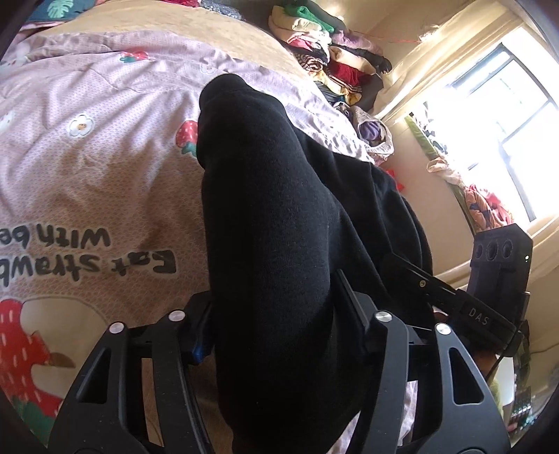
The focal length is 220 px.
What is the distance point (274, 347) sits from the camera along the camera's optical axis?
0.08 metres

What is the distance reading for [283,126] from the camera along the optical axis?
0.11 m

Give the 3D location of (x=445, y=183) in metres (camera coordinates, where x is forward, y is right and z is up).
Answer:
(1.244, 1.253, 0.293)

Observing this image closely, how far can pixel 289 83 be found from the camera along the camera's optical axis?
46.5cm

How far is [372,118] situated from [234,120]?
5.471 ft

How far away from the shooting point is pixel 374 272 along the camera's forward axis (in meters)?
0.13

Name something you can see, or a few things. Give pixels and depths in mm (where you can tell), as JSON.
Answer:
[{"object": "bed", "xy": [87, 182]}, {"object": "black cloth", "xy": [273, 227], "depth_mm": 85}]

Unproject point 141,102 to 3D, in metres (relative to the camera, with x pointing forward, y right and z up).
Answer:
(0.200, -0.174, 0.153)

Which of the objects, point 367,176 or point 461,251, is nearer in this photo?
point 367,176

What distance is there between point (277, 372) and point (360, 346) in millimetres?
35

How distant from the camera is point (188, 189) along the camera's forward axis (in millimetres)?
190

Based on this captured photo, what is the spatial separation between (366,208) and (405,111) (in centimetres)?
178.1

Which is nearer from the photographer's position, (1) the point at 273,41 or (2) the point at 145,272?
(2) the point at 145,272

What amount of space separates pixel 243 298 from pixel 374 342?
0.05 metres

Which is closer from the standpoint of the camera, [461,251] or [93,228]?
[93,228]

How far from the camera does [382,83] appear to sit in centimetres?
135.9

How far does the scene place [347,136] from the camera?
55.9 centimetres

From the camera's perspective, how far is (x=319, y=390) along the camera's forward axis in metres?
0.07
